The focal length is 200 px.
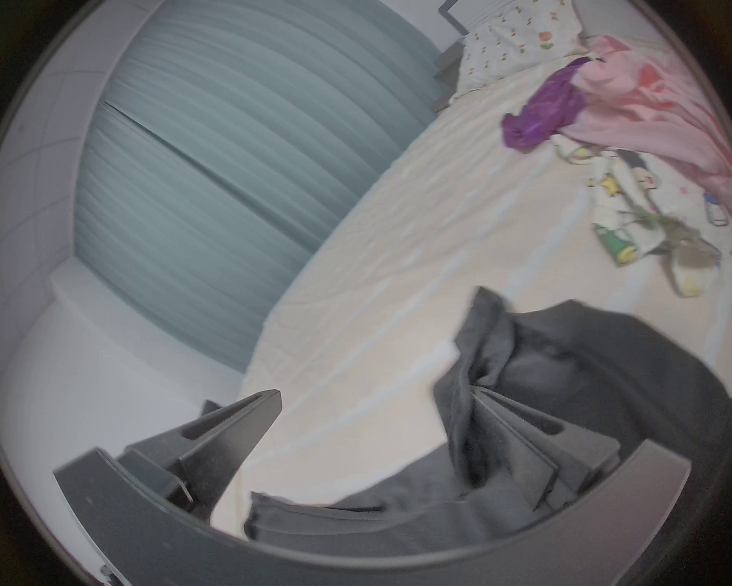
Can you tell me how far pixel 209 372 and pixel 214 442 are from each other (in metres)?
2.44

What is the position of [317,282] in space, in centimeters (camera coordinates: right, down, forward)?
(-15.5, -3.4, 63.2)

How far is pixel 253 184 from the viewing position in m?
1.04

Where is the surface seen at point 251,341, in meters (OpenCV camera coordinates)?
(-1.110, 0.472, 1.734)

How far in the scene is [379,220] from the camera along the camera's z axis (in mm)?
492

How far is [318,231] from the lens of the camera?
127.0 centimetres

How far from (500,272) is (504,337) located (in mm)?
73

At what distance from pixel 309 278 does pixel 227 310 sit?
1240 millimetres

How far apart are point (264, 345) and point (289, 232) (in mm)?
773

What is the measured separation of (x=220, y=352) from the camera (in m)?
1.76

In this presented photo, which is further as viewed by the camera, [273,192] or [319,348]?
[273,192]

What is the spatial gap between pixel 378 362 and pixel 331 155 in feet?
4.03

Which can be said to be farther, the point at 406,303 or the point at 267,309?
the point at 267,309

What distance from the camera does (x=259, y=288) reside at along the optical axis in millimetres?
1440

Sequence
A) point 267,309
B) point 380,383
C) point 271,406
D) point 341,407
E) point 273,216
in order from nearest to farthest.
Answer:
point 271,406
point 380,383
point 341,407
point 273,216
point 267,309

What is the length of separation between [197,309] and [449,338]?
206.2 centimetres

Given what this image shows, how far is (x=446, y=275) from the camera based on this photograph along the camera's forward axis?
0.695 feet

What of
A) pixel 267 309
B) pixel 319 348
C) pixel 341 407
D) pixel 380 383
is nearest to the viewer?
pixel 380 383

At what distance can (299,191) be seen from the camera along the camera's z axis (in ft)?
3.66

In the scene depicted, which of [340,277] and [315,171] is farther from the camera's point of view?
[315,171]

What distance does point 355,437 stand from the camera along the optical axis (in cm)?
18.1

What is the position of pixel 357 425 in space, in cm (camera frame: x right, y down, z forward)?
(-0.8, 14.3, 19.0)

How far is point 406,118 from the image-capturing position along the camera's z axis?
949mm
